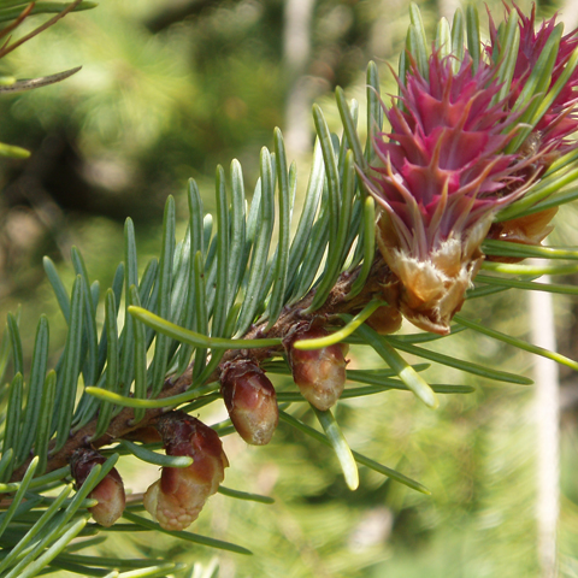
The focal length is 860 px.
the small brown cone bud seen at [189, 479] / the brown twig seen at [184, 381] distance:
1.1 cm
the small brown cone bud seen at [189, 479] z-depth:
8.2 cm
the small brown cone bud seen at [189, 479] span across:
0.6 cm
